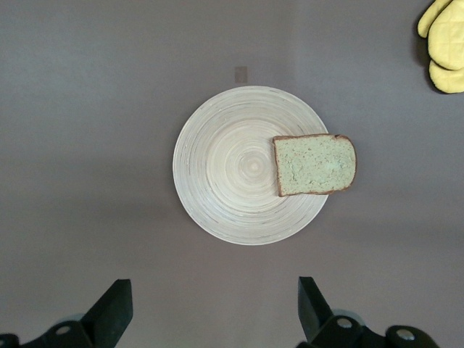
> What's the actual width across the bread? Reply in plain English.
Around 14.0 centimetres across.
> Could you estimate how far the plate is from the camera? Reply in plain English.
55.1 centimetres, roughly.
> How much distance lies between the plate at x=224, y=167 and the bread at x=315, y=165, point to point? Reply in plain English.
My estimate is 17.1 centimetres.
